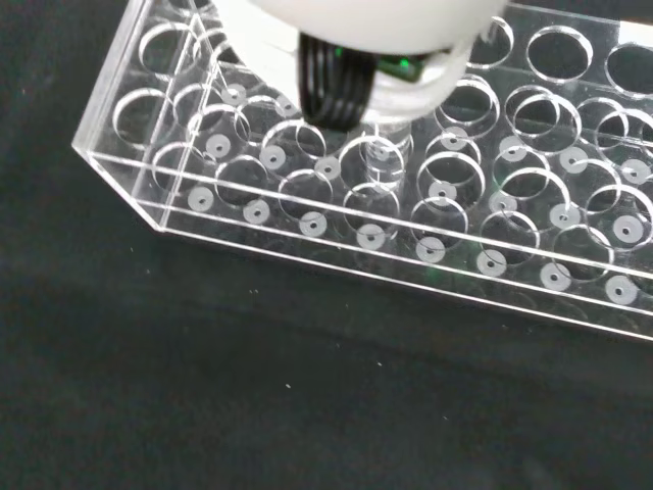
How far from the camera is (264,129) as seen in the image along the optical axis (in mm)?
263

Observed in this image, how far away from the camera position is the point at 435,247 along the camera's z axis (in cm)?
24.6

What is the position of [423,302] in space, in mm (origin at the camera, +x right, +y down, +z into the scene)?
(37, 22, 242)

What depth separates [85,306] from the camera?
0.249 metres

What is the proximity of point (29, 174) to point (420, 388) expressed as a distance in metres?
0.186

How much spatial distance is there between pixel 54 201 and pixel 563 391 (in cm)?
21.6

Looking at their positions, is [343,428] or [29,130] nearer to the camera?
[343,428]

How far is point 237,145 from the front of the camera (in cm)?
26.1

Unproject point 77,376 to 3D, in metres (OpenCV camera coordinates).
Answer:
(-0.097, 0.050, 0.241)

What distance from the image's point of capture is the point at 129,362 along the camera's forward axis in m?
0.241

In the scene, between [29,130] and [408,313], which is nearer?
[408,313]

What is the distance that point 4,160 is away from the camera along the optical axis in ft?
0.887

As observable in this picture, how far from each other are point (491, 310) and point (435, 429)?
50 millimetres

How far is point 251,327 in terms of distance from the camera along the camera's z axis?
243mm

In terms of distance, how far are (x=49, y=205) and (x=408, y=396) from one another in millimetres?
166

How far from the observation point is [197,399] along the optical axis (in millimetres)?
235

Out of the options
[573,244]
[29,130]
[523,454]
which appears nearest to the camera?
[523,454]

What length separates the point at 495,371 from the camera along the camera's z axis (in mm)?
233

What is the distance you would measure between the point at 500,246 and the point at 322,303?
73mm

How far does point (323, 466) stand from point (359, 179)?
111 mm

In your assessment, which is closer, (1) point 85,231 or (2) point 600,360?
(2) point 600,360

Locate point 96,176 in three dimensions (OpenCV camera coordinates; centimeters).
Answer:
(-9.9, -3.0, 26.6)

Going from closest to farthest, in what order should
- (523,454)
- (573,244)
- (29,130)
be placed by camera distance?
(523,454)
(573,244)
(29,130)
